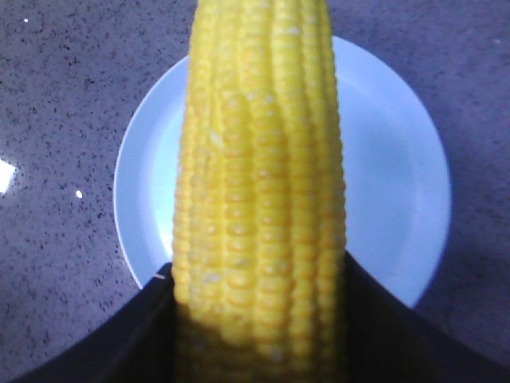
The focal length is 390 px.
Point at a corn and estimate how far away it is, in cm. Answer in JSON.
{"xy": [259, 192], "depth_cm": 8.5}
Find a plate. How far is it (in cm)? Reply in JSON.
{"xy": [398, 167], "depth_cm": 22.2}
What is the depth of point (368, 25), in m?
0.24
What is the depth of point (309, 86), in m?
0.09
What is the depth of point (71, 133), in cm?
26.7
